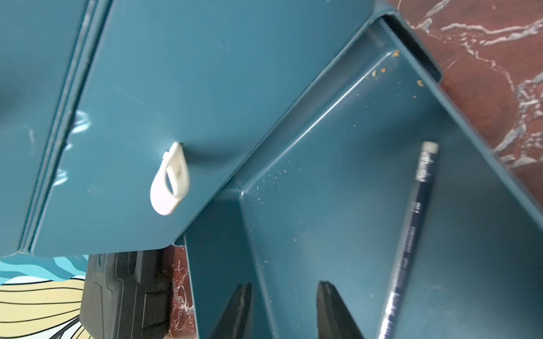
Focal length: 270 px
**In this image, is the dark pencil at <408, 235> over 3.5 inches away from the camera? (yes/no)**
yes

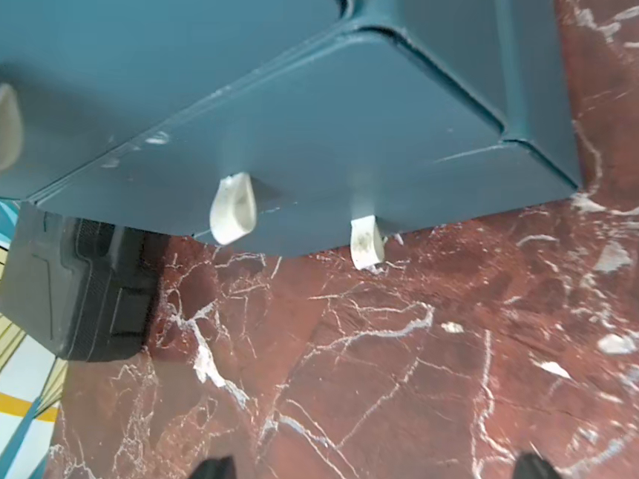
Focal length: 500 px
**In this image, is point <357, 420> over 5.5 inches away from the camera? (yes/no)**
yes

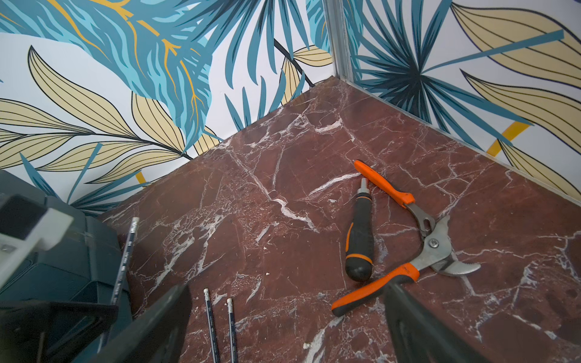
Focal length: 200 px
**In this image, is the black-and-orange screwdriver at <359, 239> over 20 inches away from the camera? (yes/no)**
no

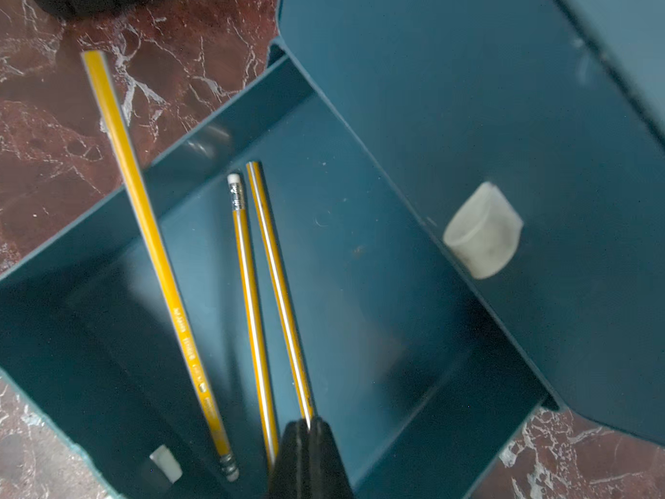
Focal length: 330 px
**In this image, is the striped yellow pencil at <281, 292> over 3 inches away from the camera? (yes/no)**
yes

